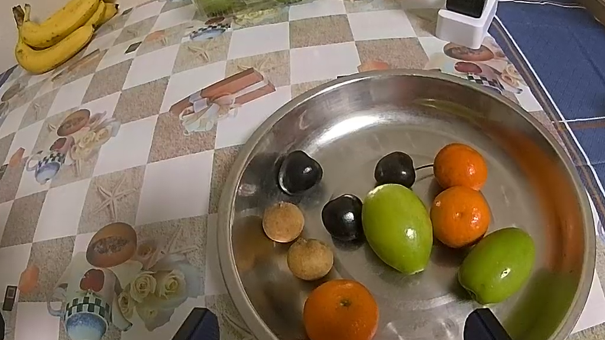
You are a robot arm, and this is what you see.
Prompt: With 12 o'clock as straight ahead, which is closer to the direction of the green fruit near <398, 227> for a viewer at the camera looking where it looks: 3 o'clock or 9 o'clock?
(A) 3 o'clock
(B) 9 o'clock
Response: A

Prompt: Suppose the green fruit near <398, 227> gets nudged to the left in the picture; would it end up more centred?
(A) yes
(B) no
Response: A

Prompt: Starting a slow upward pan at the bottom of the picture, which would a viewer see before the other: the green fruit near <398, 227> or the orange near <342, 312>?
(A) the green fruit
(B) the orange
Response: B

